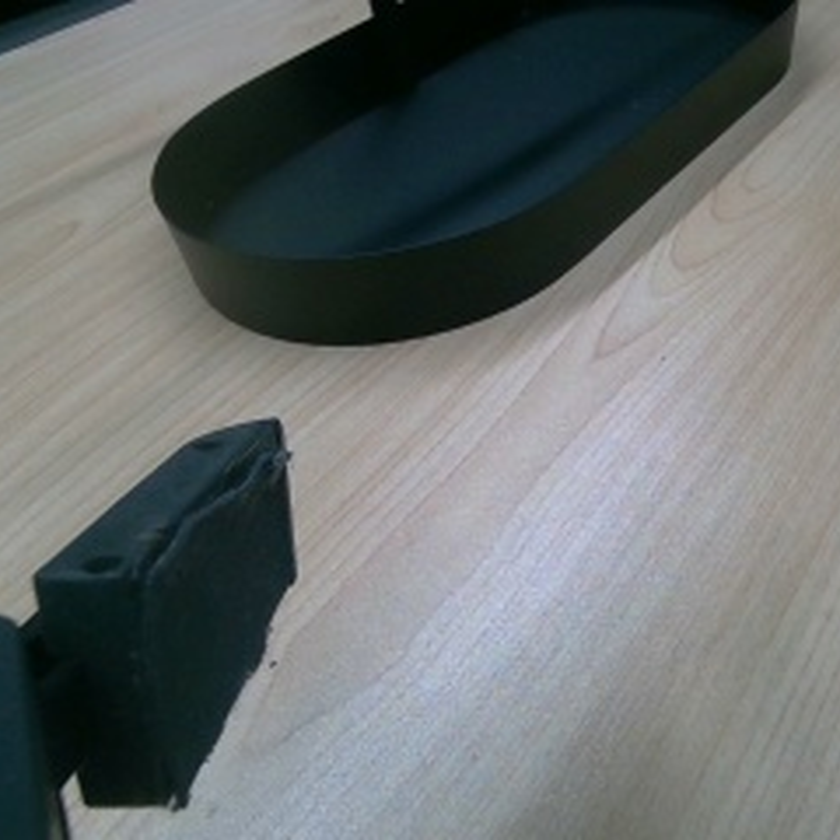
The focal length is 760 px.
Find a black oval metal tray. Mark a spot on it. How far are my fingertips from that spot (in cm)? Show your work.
Where the fingertips would meet: at (576, 463), depth ≈ 11.2 cm
Black oval metal tray: at (390, 187), depth ≈ 28.2 cm
Forward = object depth - fingertip depth = 28.2 - 11.2 = 17.0 cm
Right of the fingertips ≈ -5.3 cm
Down from the fingertips ≈ -9.3 cm
Distance = √(forward² + right² + down²) = √(17.0² + (-5.3)² + (-9.3)²) = 20.1 cm
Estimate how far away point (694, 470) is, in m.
0.177
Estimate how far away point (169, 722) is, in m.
0.068
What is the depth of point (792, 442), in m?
0.179
